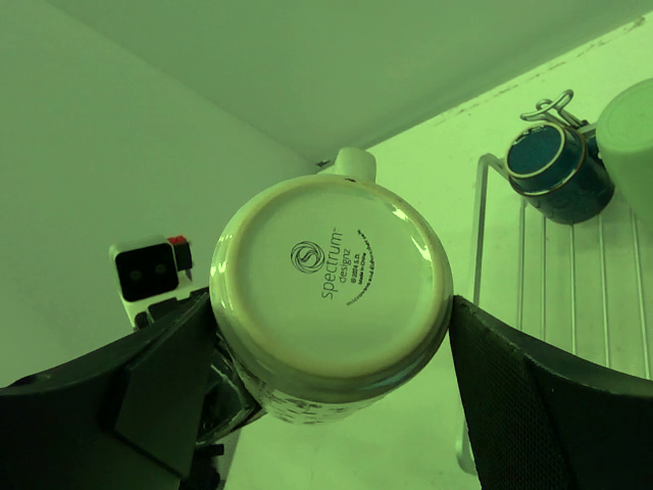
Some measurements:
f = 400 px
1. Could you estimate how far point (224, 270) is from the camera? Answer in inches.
Around 4.9 inches
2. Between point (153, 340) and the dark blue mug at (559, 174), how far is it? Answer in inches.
Around 12.4 inches
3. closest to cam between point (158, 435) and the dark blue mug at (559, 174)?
Point (158, 435)
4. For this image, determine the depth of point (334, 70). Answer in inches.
Around 26.9 inches
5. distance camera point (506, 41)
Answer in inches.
Around 21.4 inches
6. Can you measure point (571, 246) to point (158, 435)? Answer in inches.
Around 15.8 inches
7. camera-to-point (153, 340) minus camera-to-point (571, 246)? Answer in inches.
Around -11.3 inches
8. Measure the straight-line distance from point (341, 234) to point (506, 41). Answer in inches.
Around 21.7 inches
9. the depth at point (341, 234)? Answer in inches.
Around 5.3 inches
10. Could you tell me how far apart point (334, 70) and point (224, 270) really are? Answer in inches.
Around 25.3 inches
